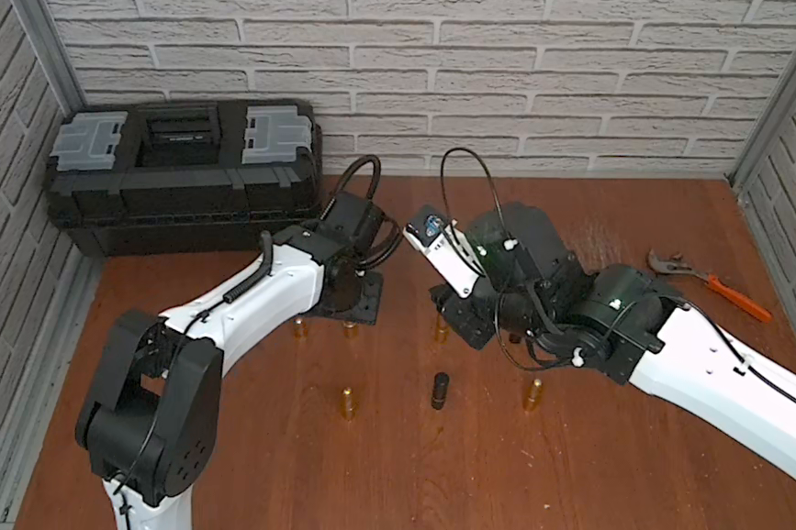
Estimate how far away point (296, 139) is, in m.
1.033
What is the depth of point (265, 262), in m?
0.627
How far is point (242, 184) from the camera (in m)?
0.986
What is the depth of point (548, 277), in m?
0.535
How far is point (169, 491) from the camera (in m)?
0.500
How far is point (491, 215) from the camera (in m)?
0.576
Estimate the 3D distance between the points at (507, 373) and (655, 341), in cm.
51.6
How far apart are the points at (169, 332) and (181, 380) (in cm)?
4.8
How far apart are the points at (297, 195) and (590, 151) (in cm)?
56.7
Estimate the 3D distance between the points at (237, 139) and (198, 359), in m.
0.594
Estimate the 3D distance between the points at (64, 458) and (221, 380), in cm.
52.7
